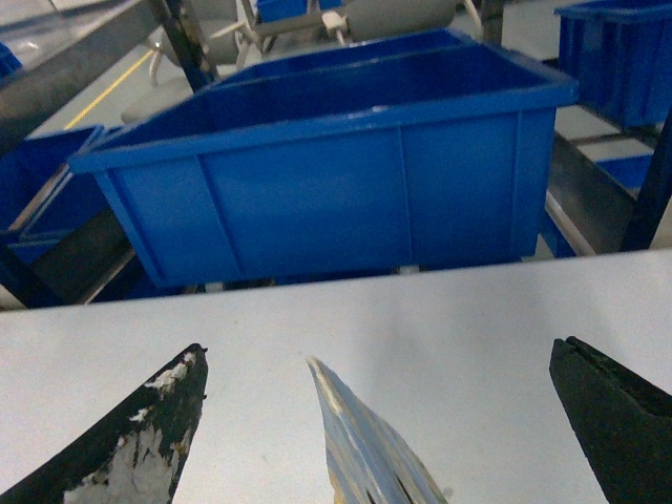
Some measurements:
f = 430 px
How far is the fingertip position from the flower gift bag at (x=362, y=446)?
1.6 in.
